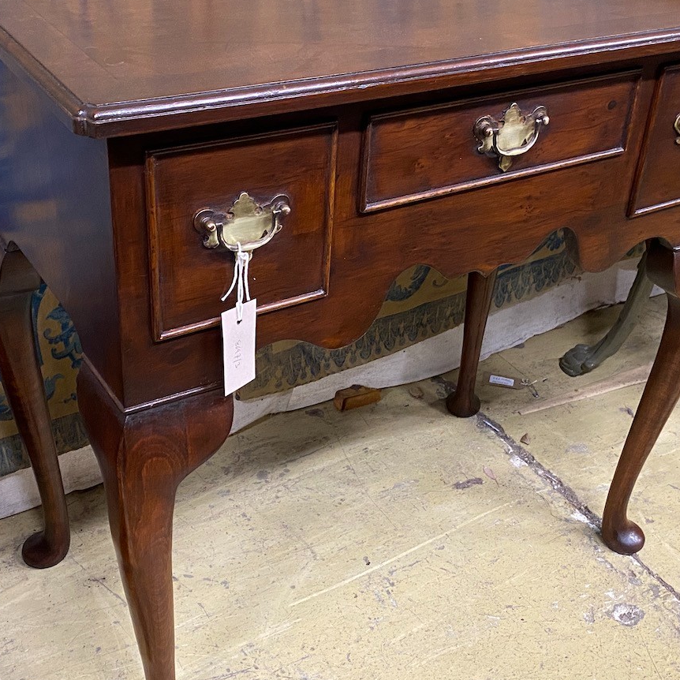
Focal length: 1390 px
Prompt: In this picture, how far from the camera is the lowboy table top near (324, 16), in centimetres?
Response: 137.5 centimetres

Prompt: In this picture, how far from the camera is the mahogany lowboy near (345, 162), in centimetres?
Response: 129.8 centimetres

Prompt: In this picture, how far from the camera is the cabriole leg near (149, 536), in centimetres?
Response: 137.4 centimetres

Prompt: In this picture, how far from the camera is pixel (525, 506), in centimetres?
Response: 201.2 centimetres

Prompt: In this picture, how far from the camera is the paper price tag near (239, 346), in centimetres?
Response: 130.9 centimetres

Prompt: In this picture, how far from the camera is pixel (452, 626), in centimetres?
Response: 178.6 centimetres

